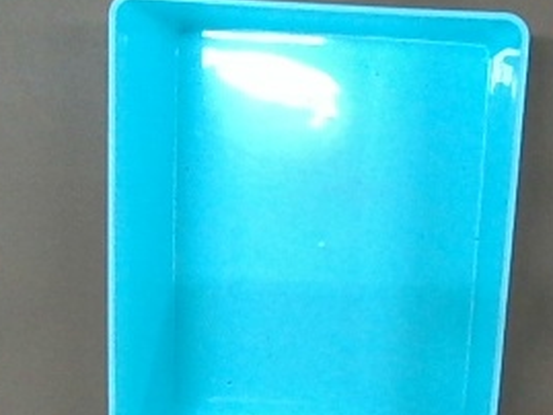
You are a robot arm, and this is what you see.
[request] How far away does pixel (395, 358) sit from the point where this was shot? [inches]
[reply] 22.9 inches
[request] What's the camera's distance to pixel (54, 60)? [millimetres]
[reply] 596 millimetres
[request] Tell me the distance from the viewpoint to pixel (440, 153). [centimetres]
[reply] 55.7 centimetres
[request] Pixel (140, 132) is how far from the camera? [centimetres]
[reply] 52.6 centimetres
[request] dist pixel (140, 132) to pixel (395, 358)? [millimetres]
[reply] 241 millimetres
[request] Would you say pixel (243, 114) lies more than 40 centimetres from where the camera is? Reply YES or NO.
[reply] YES
